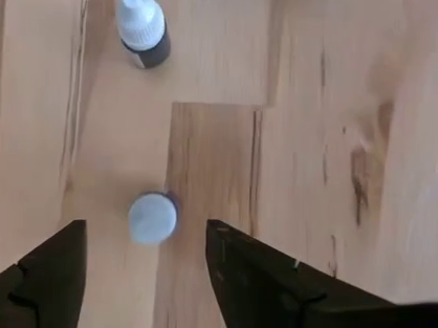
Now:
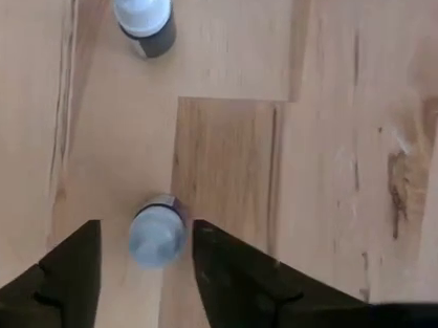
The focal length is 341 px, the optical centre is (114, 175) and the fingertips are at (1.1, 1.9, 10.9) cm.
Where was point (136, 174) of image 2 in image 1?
[136, 168]
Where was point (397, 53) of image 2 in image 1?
[357, 66]
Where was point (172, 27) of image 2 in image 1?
[166, 43]
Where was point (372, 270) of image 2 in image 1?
[339, 251]
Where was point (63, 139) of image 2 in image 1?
[72, 138]
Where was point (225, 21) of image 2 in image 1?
[212, 37]
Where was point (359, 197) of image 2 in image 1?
[327, 189]
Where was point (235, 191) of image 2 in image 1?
[221, 182]
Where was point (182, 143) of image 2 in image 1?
[176, 141]
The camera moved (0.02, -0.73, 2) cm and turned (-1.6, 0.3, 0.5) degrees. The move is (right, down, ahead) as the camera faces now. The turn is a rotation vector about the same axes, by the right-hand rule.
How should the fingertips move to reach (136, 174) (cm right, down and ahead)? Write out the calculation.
Same point in image 1: (136, 168)
Lens distortion: small
Without the rotation = (136, 168) rotated by (1.6, -0.3, -0.5) degrees = (134, 158)
Parallax in y = 158 - 174 = -16 px
Pixels from centre = 158 - 175 = -17 px
Depth = (focal length * move down - pixels from centre * move ahead) / parallax = (341 * (-0.73) - (-17) * 2) / (-16) = (-248.93 - (-34)) / (-16) = -214.93 / (-16) = 13.4 cm
Right of the camera = (x - centre x) * depth / focal length = (136 - 114) * 13.4 / 341 = 0.9 cm
Down from the camera = (y - centre y) * depth / focal length = (174 - 175) * 13.4 / 341 = 0.0 cm
Offset = (right, down, depth) - fingertips = (0.9, 0.0, 13.4) - (1.1, 1.9, 10.9) = (-0.2, -1.9, 2.5) cm
Between the fingers? no
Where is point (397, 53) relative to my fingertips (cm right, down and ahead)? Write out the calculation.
Same point in image 1: (357, 66)
Lens distortion: small
Without the rotation = (357, 66) rotated by (1.6, -0.3, -0.5) degrees = (356, 54)
Parallax in x = 356 - 397 = -41 px
Pixels from centre = 356 - 114 = 242 px
Depth = (focal length * move right - pixels from centre * move ahead) / parallax = (341 * 0.02 - 242 * 2) / (-41) = (6.82 - 484) / (-41) = -477.18 / (-41) = 11.6 cm
Right of the camera: about 9.8 cm
Down from the camera: about -4.2 cm
Offset = (right, down, depth) - fingertips = (9.8, -4.2, 11.6) - (1.1, 1.9, 10.9) = (8.7, -6.1, 0.7) cm
Between the fingers? no
